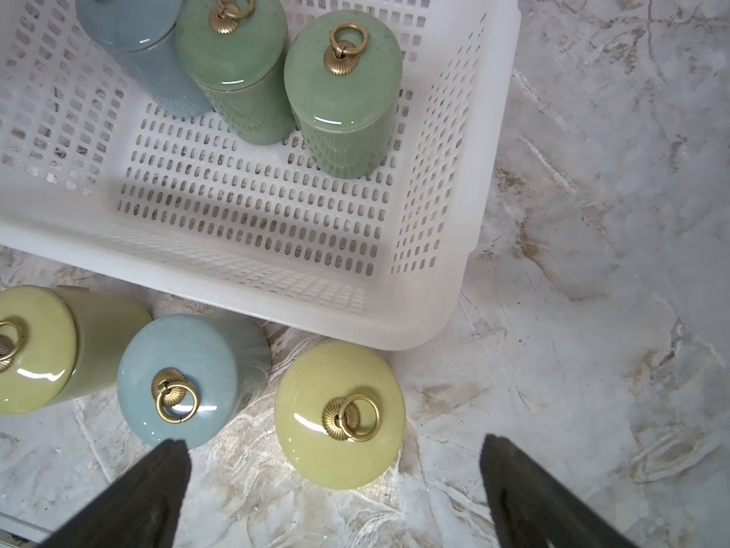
Q: If a printed copy of the photo were rotated by 180 degrees once, where would the green canister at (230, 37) be, left or right?
A: Right.
Q: If I tell the robot to shift its gripper rightward in the camera frame, will that help it reach the green canister?
A: No.
